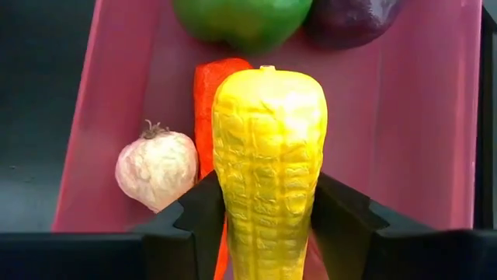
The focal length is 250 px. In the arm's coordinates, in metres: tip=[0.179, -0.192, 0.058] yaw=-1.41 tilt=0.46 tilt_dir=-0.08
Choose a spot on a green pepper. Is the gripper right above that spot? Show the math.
Green pepper: at (254, 24)
Spot straight below the gripper: (271, 182)
Offset right in the image ~ -0.007 m
Offset up in the image ~ 0.075 m
Image right, in the arm's axes = (cos(yaw), sin(yaw)) = (cos(-1.41), sin(-1.41)) = (0.160, -0.987)
Image up, in the arm's axes = (-sin(yaw), cos(yaw)) = (0.987, 0.160)
Move = offset right * image right + offset up * image up = -0.007 * (0.160, -0.987) + 0.075 * (0.987, 0.160) = (0.073, 0.019) m
Target = tip + move = (0.179, -0.192) + (0.073, 0.019) = (0.252, -0.173) m
Distance to move = sqrt(0.073**2 + 0.019**2) = 0.075 m
Lined up (within 0.02 m)? 0.075 >= 0.02, so no
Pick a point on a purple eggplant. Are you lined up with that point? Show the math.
Purple eggplant: at (345, 22)
Spot straight below the gripper: (271, 182)
Offset right in the image ~ 0.047 m
Offset up in the image ~ 0.087 m
Image right, in the arm's axes = (cos(yaw), sin(yaw)) = (cos(-1.41), sin(-1.41)) = (0.160, -0.987)
Image up, in the arm's axes = (-sin(yaw), cos(yaw)) = (0.987, 0.160)
Move = offset right * image right + offset up * image up = 0.047 * (0.160, -0.987) + 0.087 * (0.987, 0.160) = (0.093, -0.032) m
Target = tip + move = (0.179, -0.192) + (0.093, -0.032) = (0.272, -0.224) m
Distance to move = sqrt(0.093**2 + (-0.032)**2) = 0.098 m
Lined up (within 0.02 m)? 0.098 >= 0.02, so no
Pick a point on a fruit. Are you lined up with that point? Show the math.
Fruit: at (269, 111)
Spot straight below the gripper: (271, 182)
Offset right in the image ~ -0.009 m
Offset up in the image ~ 0.024 m
Image right, in the arm's axes = (cos(yaw), sin(yaw)) = (cos(-1.41), sin(-1.41)) = (0.160, -0.987)
Image up, in the arm's axes = (-sin(yaw), cos(yaw)) = (0.987, 0.160)
Move = offset right * image right + offset up * image up = -0.009 * (0.160, -0.987) + 0.024 * (0.987, 0.160) = (0.022, 0.013) m
Target = tip + move = (0.179, -0.192) + (0.022, 0.013) = (0.201, -0.179) m
Distance to move = sqrt(0.022**2 + 0.013**2) = 0.026 m
Lined up (within 0.02 m)? 0.026 >= 0.02, so no
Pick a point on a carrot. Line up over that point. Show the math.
Carrot: at (214, 71)
Spot straight below the gripper: (271, 182)
Offset right in the image ~ -0.026 m
Offset up in the image ~ 0.059 m
Image right, in the arm's axes = (cos(yaw), sin(yaw)) = (cos(-1.41), sin(-1.41)) = (0.160, -0.987)
Image up, in the arm's axes = (-sin(yaw), cos(yaw)) = (0.987, 0.160)
Move = offset right * image right + offset up * image up = -0.026 * (0.160, -0.987) + 0.059 * (0.987, 0.160) = (0.054, 0.035) m
Target = tip + move = (0.179, -0.192) + (0.054, 0.035) = (0.233, -0.157) m
Distance to move = sqrt(0.054**2 + 0.035**2) = 0.064 m
Lined up before moving (within 0.02 m)? 0.064 >= 0.02, so no
